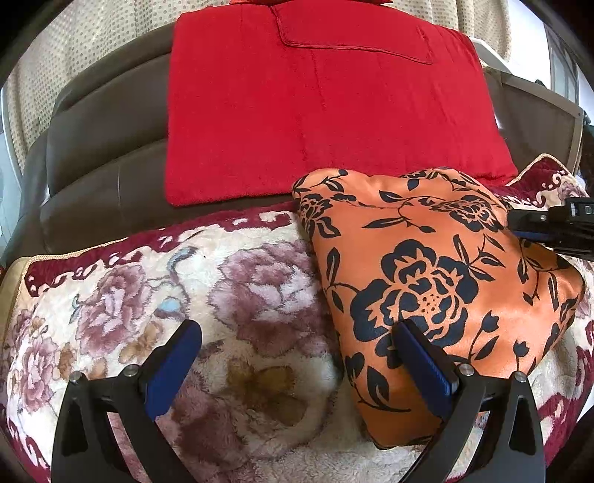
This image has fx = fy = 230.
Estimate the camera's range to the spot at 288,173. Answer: 36.4 cm
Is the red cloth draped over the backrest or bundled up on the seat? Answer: Draped over the backrest
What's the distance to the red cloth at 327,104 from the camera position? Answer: 35.1 cm
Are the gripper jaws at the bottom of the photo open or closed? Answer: Open
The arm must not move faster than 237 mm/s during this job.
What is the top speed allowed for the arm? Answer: 237 mm/s
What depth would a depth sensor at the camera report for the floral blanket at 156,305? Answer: 19.2 cm
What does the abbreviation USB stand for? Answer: Universal Serial Bus
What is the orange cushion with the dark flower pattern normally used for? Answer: It is used to support someone's back or head when sitting or lying down.
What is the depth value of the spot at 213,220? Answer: 30.6 cm
